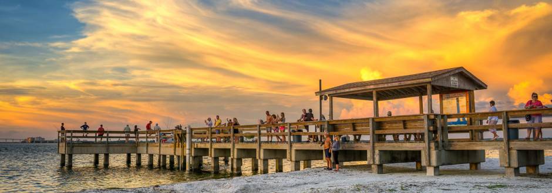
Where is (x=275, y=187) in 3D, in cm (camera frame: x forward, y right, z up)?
(1628, -1, -298)

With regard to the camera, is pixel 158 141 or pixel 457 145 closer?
pixel 457 145

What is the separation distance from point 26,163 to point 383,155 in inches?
1637

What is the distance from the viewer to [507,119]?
51.7 feet

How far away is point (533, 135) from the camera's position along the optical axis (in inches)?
630

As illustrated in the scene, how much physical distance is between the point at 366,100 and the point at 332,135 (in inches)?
178

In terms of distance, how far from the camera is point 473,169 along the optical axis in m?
20.4

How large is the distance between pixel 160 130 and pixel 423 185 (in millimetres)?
25269

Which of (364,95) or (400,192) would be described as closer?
(400,192)

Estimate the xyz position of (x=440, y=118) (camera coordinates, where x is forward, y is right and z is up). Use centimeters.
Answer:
(1720, 570, -75)

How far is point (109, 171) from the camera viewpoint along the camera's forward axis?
35906 mm

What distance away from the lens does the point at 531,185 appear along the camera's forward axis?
44.4ft

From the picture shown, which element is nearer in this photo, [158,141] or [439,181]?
[439,181]

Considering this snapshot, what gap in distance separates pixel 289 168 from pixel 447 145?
19.2m

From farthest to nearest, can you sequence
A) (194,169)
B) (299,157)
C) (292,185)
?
(194,169)
(299,157)
(292,185)

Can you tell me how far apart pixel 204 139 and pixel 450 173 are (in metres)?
18.4

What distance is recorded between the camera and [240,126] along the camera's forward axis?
1065 inches

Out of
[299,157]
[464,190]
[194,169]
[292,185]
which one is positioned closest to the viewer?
[464,190]

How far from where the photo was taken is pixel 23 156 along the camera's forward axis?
233ft

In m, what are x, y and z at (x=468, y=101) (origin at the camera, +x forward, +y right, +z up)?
(20.91, 8.08, -0.20)

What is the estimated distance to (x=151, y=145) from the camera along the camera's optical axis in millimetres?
37562

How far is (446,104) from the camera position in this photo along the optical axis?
21.4 m

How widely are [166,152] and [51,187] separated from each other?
1029 cm
